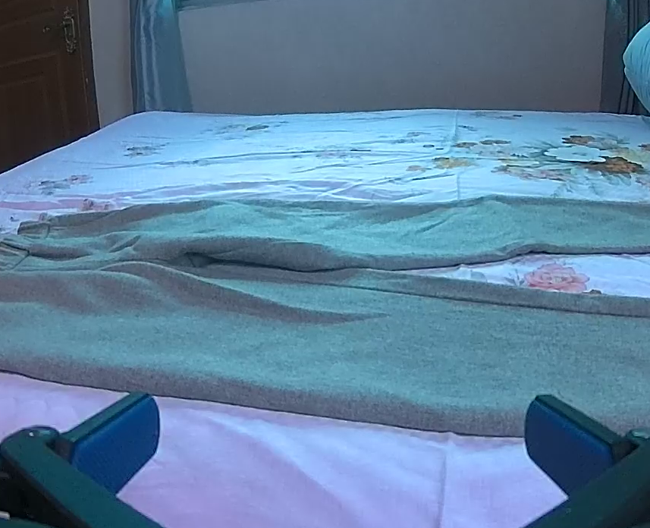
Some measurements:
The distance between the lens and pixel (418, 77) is 1843 mm.
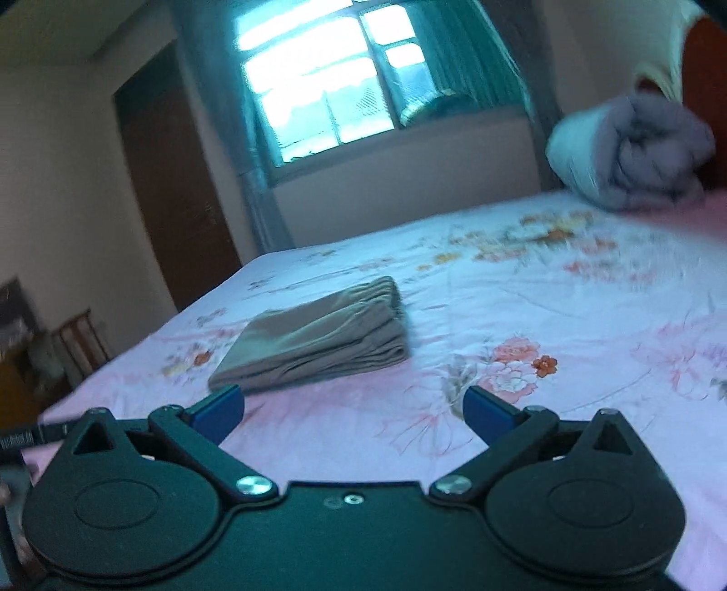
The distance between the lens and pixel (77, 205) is 1742 mm.
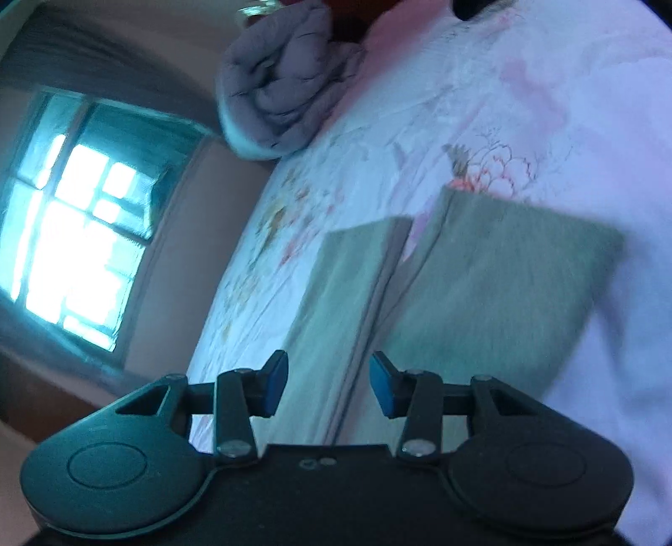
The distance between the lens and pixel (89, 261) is 1566 mm.
